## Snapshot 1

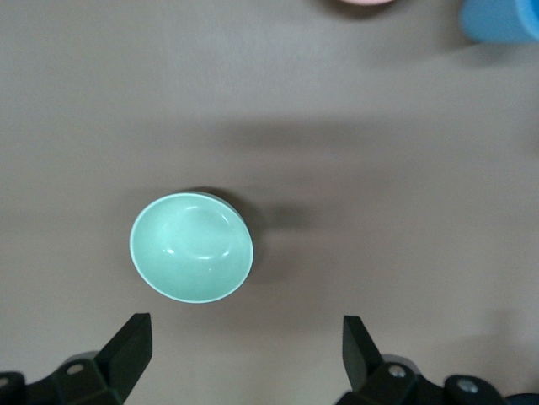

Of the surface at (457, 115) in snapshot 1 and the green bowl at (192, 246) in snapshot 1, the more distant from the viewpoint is the green bowl at (192, 246) in snapshot 1.
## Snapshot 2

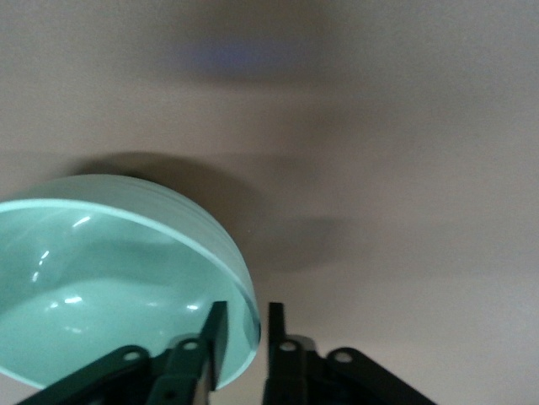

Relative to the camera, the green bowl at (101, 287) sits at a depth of 0.177 m.
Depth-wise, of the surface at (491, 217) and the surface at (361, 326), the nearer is the surface at (491, 217).
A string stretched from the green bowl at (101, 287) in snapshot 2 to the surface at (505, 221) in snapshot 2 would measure 0.222 m.
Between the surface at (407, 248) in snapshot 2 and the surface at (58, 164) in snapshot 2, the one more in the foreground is the surface at (58, 164) in snapshot 2.
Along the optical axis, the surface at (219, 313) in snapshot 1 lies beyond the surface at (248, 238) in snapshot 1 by 0.063 m.
